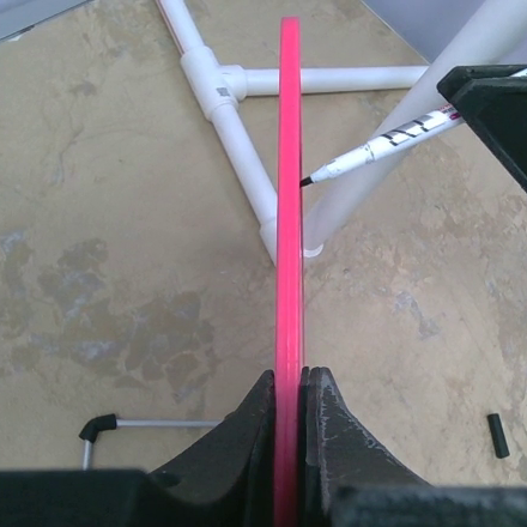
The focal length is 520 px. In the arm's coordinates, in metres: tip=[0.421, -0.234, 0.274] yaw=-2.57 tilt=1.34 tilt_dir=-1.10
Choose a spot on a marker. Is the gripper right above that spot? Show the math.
Marker: at (426, 126)
Spot straight below the gripper: (169, 481)
Offset right in the image ≈ 0.055 m
Offset up in the image ≈ 0.119 m
Image right, in the arm's axes = (cos(yaw), sin(yaw)) = (cos(-2.57), sin(-2.57)) = (-0.841, -0.541)
Image up, in the arm's axes = (-sin(yaw), cos(yaw)) = (0.541, -0.841)
Move = offset right · image right + offset up · image up = 0.055 · (-0.841, -0.541) + 0.119 · (0.541, -0.841) = (0.018, -0.130) m
New position = tip + move = (0.421, -0.234) + (0.018, -0.130) = (0.439, -0.364) m
Length of the move = √(0.018² + (-0.130)²) = 0.131 m
Lined up (within 0.02 m)? 0.131 ≥ 0.02, so no
